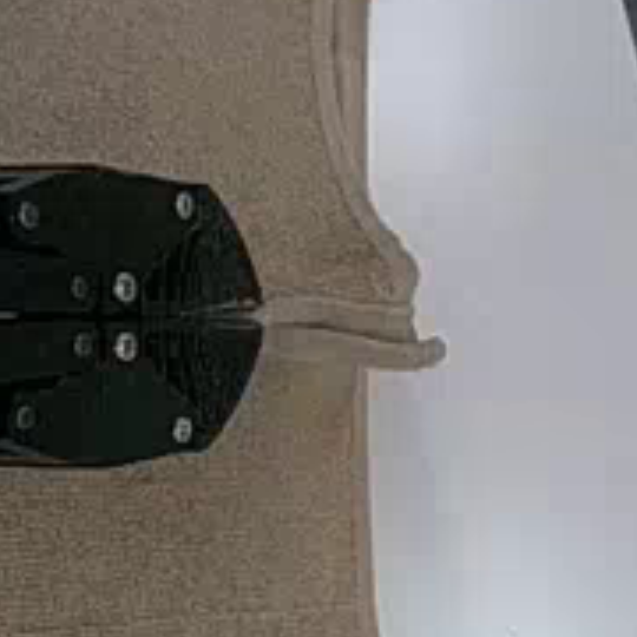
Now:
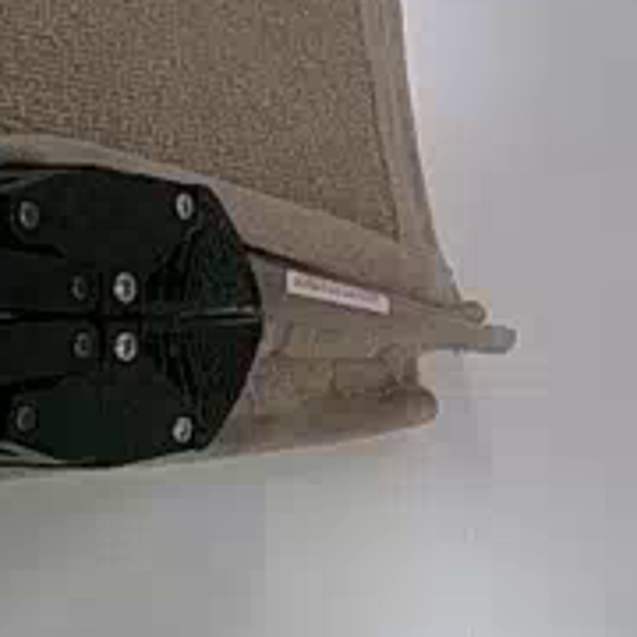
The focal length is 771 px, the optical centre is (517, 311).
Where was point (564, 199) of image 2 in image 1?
[504, 237]
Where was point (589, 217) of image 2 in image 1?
[529, 250]
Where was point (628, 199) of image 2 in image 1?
[567, 230]
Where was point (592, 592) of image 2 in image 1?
[536, 577]
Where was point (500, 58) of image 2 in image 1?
[440, 118]
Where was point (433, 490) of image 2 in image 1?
[385, 496]
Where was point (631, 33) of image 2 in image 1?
[569, 78]
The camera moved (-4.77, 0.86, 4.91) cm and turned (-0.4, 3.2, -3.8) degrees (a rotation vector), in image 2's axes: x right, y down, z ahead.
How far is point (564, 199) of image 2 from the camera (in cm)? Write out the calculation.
In image 1: (504, 237)
Lens distortion: small
Corrected for the turn = (504, 237) rotated by (0.4, -3.2, 3.8) degrees = (466, 229)
Shift in x = 466 − 564 = -98 px
Pixels from centre = 466 − 517 = -51 px
Depth = (focal length × move right − pixels from centre × move ahead) / shift = (771 × (-4.77) − (-51) × 4.91) / (-98) = (-3677.67 − (-250.41)) / (-98) = -3427.26 / (-98) = 35.0 cm
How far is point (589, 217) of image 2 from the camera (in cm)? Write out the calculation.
In image 1: (529, 250)
Lens distortion: small
Corrected for the turn = (529, 250) rotated by (0.4, -3.2, 3.8) degrees = (490, 244)
Shift in x = 490 − 589 = -99 px
Pixels from centre = 490 − 517 = -27 px
Depth = (focal length × move right − pixels from centre × move ahead) / shift = (771 × (-4.77) − (-27) × 4.91) / (-99) = (-3677.67 − (-132.57)) / (-99) = -3545.1 / (-99) = 35.8 cm
